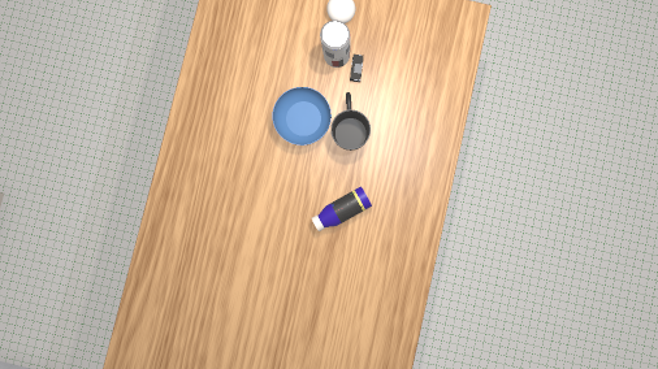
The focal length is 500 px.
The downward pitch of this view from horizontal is 87 degrees.
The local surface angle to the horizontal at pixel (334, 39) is 2 degrees.
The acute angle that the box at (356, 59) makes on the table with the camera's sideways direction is 83 degrees.
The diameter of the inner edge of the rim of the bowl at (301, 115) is 111 mm.
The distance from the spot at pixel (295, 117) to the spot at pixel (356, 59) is 168 mm.
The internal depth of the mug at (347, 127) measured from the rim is 65 mm.
